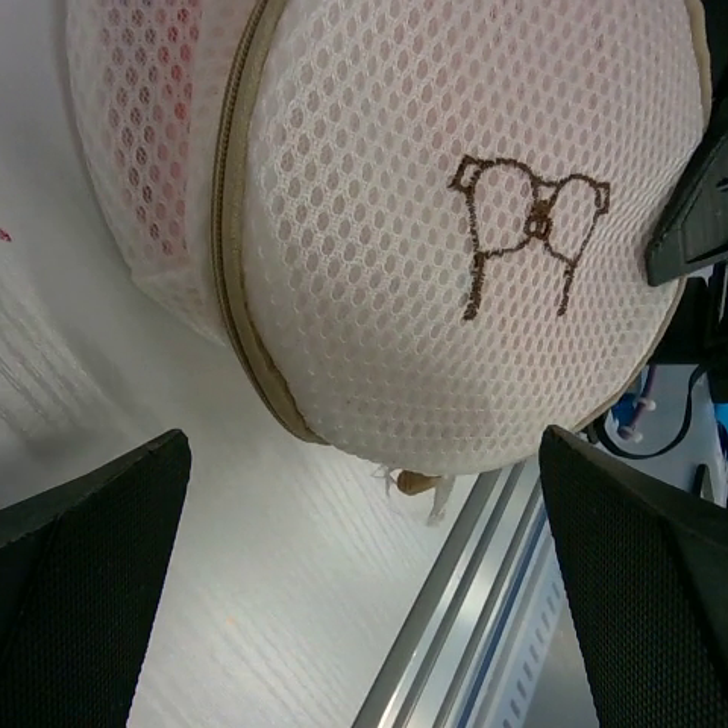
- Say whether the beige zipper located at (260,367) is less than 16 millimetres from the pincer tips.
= no
